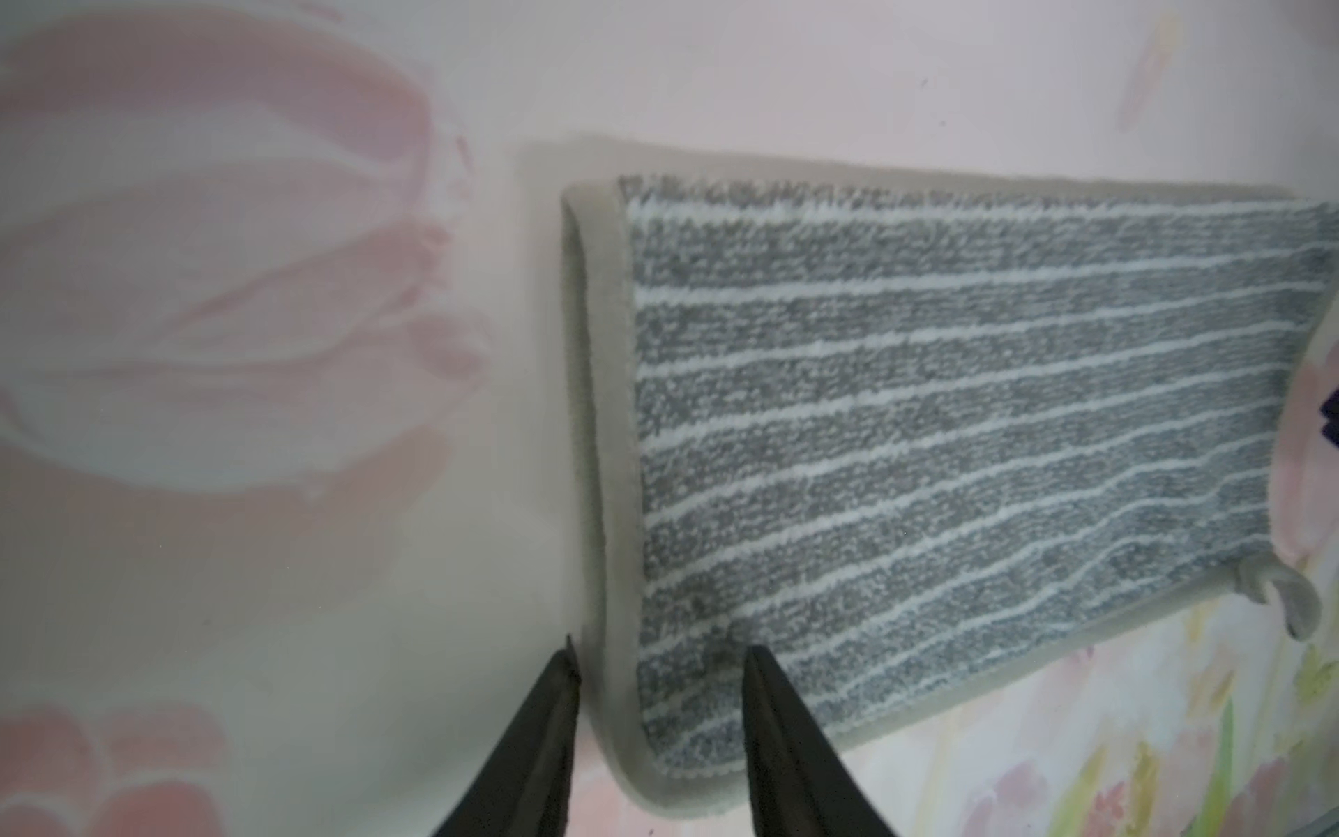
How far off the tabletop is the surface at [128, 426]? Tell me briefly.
The surface at [128, 426] is 0.0 cm above the tabletop.
